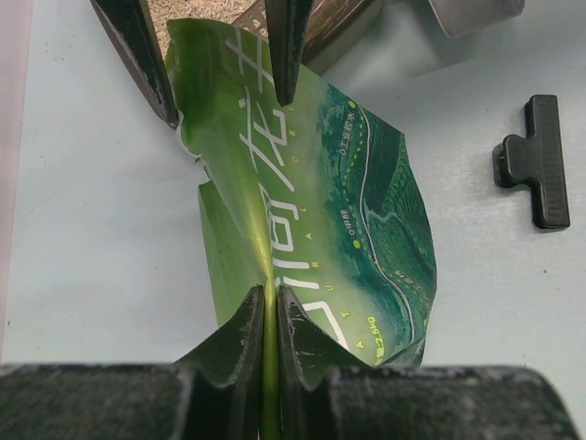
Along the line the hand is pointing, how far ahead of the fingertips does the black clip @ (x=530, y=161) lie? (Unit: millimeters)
Something like 138 millimeters.
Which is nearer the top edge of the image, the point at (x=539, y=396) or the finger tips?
The finger tips are nearer the top of the image than the point at (x=539, y=396).
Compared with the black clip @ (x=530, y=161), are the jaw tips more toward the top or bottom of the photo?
The jaw tips are closer to the bottom edge than the black clip @ (x=530, y=161).
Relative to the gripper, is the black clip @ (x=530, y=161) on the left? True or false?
false
